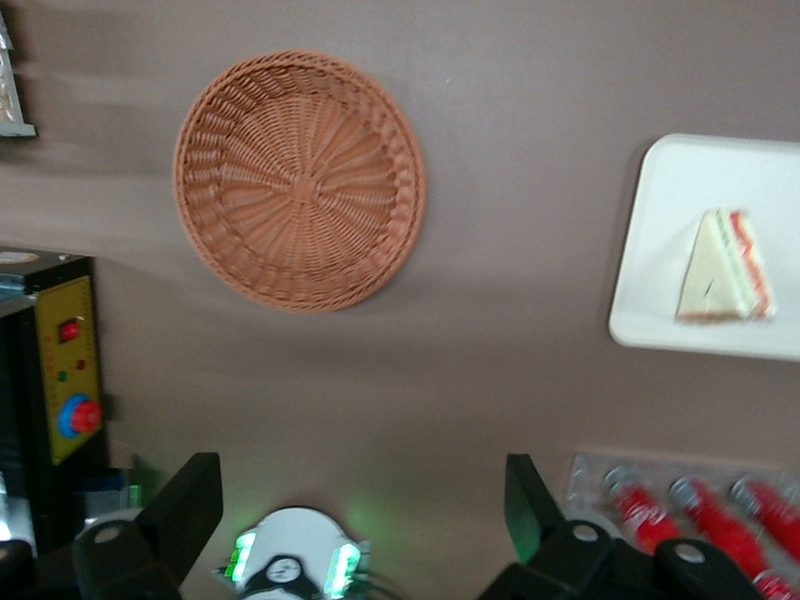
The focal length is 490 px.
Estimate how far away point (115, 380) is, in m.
0.697
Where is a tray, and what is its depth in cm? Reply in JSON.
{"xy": [661, 225], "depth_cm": 60.6}
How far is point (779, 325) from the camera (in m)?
0.638
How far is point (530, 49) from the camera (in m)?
0.555
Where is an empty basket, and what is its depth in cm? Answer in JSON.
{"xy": [300, 183], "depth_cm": 59.5}
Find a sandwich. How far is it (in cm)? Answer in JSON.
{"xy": [725, 265], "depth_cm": 57.6}
